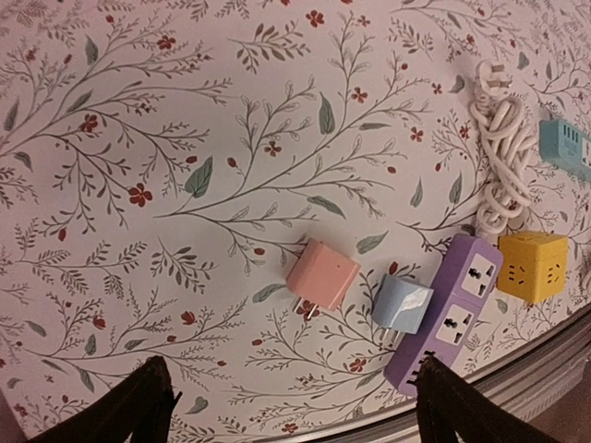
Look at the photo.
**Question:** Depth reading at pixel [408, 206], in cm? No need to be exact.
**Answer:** 26 cm

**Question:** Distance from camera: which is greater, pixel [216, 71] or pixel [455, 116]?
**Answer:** pixel [455, 116]

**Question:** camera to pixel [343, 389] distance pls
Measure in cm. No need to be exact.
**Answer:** 27 cm

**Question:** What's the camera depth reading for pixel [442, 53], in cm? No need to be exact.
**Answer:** 26 cm

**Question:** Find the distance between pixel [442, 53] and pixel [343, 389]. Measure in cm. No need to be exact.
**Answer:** 34 cm

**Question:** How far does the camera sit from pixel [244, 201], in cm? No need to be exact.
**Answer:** 24 cm

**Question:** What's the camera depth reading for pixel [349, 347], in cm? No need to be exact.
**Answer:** 26 cm

